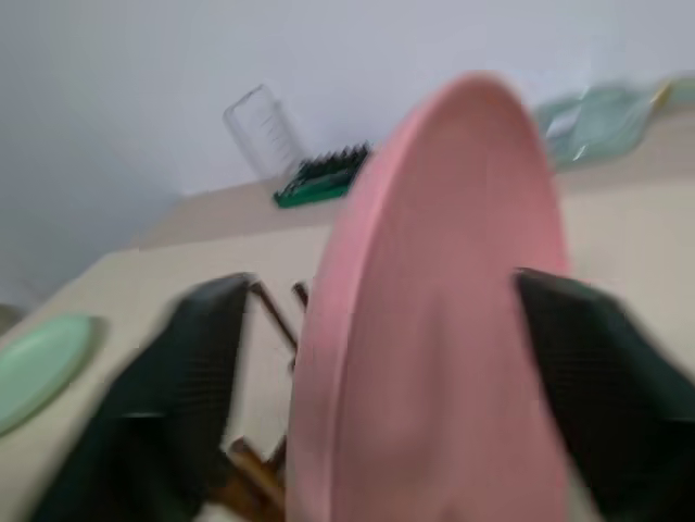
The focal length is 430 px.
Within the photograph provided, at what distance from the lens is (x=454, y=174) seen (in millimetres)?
138

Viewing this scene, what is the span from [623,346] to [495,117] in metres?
0.096

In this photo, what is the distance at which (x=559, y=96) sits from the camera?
19.28 inches

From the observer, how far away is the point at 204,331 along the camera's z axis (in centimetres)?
7.4

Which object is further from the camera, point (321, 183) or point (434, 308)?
point (321, 183)

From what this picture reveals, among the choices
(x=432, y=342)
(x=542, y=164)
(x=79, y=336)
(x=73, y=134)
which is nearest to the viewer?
(x=432, y=342)

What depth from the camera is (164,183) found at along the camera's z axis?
875 millimetres

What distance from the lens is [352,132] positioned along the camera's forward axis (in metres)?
0.653

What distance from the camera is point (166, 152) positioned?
824 millimetres

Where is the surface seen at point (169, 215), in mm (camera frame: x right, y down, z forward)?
(-339, -90, 844)

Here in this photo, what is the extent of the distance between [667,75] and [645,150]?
6.19 inches

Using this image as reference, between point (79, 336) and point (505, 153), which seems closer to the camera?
point (505, 153)

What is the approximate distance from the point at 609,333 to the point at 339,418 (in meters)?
0.046

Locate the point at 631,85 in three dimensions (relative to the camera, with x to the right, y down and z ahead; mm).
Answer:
(325, -198, 477)

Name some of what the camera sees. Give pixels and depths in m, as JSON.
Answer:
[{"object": "pink plate", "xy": [436, 303], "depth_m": 0.131}]

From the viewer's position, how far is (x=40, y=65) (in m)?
0.806

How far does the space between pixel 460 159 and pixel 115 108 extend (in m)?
0.853

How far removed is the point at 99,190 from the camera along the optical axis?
0.961m
